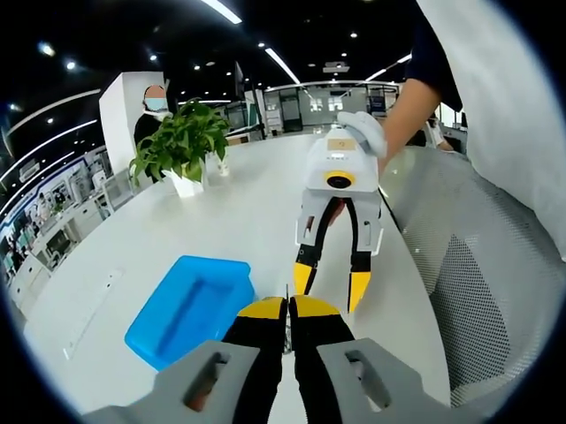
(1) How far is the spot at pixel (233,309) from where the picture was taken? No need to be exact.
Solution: around 18 cm
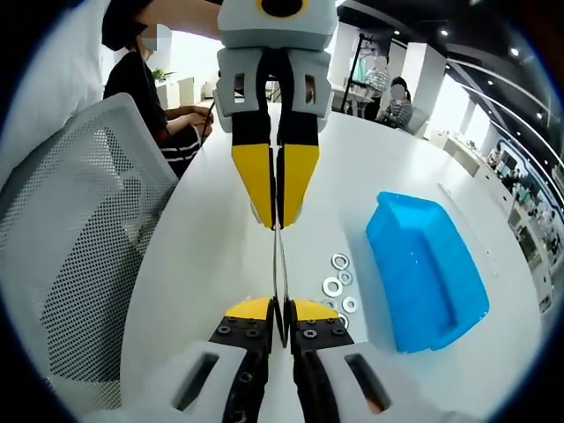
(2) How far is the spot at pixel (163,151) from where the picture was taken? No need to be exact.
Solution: around 63 cm
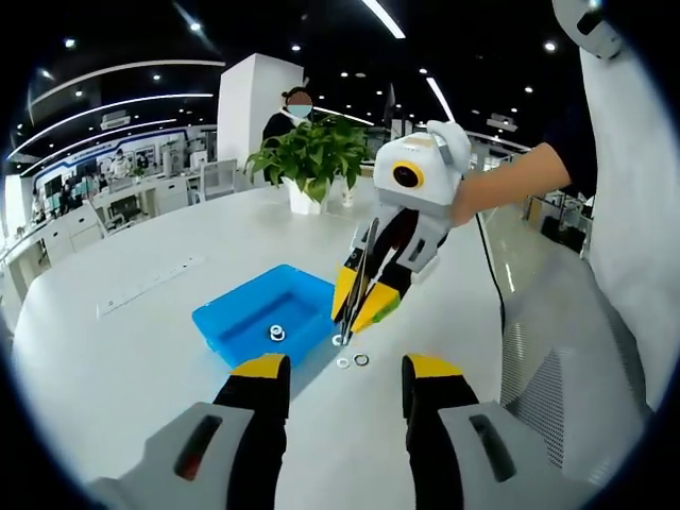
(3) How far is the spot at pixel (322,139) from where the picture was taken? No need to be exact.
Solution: around 58 cm
